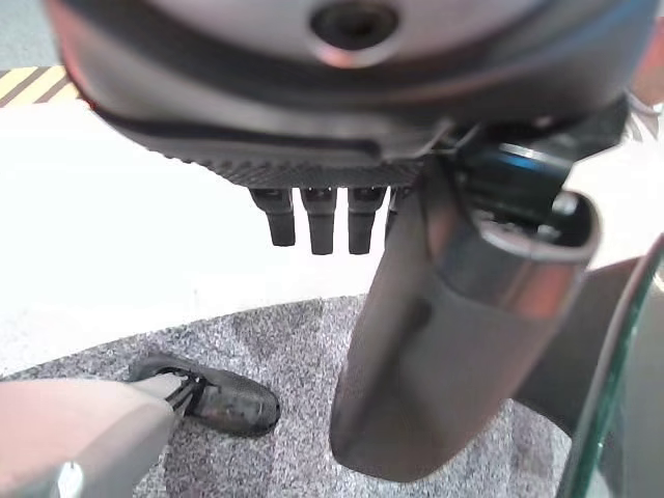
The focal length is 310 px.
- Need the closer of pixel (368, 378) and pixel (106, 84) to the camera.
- Pixel (106, 84).
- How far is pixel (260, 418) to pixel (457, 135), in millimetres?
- 451 mm.
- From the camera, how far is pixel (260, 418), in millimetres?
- 419 mm.
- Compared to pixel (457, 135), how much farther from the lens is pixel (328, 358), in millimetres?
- 424 mm.
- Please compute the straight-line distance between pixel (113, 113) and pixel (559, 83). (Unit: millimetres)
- 71 mm.
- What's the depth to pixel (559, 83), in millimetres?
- 45 mm.
